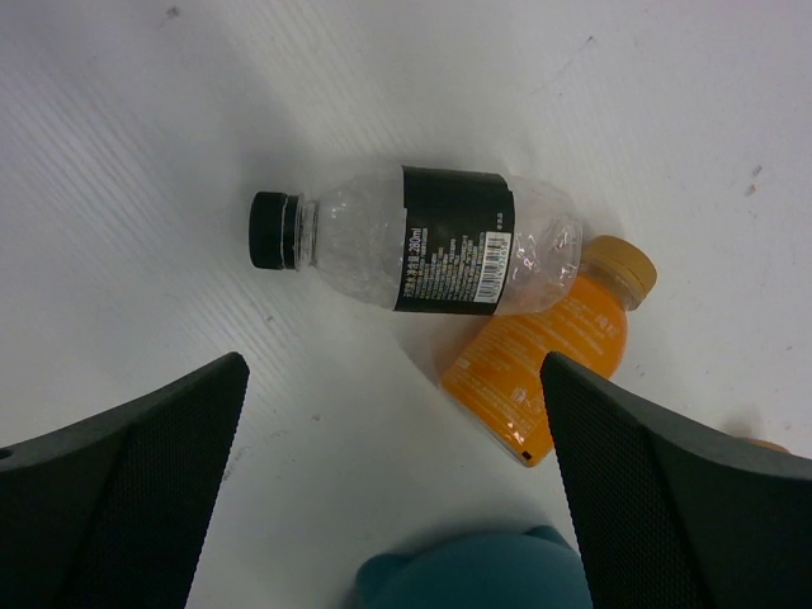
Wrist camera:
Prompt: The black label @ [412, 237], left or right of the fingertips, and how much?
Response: Maybe 0.8 centimetres to the right.

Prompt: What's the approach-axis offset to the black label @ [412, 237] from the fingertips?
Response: Roughly 6.4 centimetres.

